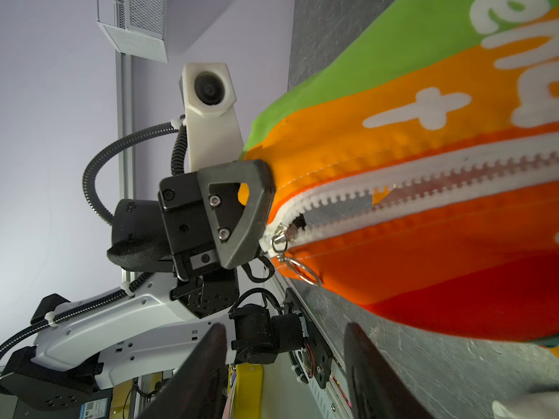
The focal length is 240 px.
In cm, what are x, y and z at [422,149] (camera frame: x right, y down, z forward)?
(4.9, -1.9, 7.9)

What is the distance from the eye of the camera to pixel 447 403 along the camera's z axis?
20.9cm

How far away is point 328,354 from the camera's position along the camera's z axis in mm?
395

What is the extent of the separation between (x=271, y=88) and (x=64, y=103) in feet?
1.57

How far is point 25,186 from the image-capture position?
0.54 meters

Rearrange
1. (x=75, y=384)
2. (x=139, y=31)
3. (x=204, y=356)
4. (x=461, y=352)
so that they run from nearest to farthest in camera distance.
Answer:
(x=204, y=356)
(x=461, y=352)
(x=75, y=384)
(x=139, y=31)

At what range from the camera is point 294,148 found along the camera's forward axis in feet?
0.32

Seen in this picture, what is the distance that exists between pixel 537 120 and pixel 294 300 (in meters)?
0.51

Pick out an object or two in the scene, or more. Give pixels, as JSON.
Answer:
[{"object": "rainbow-striped fabric jacket", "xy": [453, 261]}]

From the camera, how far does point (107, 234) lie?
60.7 centimetres

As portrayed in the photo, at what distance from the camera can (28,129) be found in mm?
518

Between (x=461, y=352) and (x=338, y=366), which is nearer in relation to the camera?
(x=461, y=352)

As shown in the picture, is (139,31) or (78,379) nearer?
(78,379)

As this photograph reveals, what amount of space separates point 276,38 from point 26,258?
2.593 ft

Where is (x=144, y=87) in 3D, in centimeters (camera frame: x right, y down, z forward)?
(-32.4, -27.6, 56.1)

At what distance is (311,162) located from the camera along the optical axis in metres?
0.09

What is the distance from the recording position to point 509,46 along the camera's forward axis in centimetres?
7.7

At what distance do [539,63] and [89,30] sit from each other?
0.73 metres
